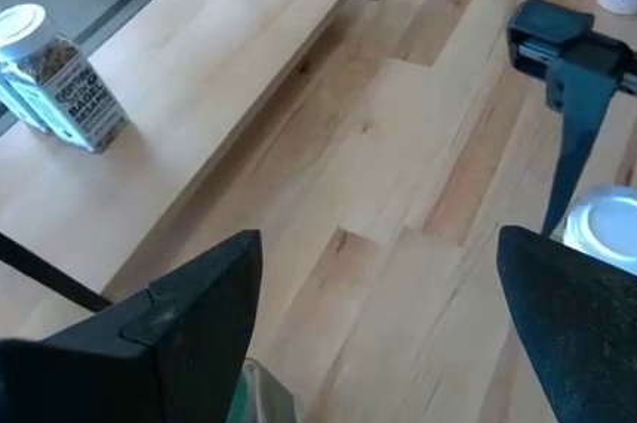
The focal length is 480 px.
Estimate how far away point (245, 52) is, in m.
0.42
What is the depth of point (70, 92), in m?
0.34
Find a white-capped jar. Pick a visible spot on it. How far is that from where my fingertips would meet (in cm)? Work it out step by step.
Where the fingertips would meet: at (375, 251), depth ≈ 11.0 cm
White-capped jar: at (49, 73), depth ≈ 32.0 cm
Ahead = object depth − fingertip depth = 32.0 − 11.0 = 21.0 cm
Right of the fingertips ≈ -19.9 cm
Down from the fingertips ≈ -8.3 cm
Straight-line distance = √(ahead² + right² + down²) = √(21.0² + (-19.9)² + (-8.3)²) = 30.1 cm
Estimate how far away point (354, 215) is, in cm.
35.7
